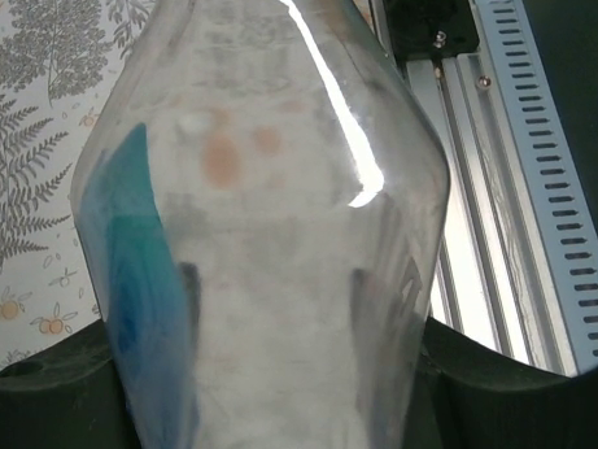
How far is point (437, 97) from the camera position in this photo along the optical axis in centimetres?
41.4

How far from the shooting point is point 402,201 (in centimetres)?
6.8

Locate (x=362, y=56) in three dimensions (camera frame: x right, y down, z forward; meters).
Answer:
(0.008, -0.022, 0.067)

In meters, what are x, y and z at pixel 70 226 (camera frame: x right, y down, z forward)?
(-0.169, 0.001, 0.367)

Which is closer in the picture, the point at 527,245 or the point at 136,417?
the point at 136,417

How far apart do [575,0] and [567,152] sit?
0.504ft

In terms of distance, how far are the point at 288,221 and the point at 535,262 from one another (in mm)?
351

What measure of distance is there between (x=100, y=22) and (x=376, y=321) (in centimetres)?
45.0

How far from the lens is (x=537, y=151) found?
399 mm

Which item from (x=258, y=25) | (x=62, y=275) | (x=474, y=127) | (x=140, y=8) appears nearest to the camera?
(x=258, y=25)

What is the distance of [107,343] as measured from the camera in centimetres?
8.7

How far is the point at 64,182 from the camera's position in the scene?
0.38m

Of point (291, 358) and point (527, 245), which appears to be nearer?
point (291, 358)

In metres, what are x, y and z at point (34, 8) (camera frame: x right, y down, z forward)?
(-0.237, -0.194, 0.435)

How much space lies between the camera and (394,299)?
7.0 cm

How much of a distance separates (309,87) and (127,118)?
0.03 meters

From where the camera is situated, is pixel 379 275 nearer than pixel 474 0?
Yes

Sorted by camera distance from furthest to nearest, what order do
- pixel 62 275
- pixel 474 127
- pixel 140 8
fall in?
pixel 140 8
pixel 474 127
pixel 62 275

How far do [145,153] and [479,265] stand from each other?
340 mm

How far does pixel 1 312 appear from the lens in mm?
346

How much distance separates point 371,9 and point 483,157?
16.5 cm

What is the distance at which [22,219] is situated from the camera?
36.9 cm

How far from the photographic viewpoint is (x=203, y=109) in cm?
6.2
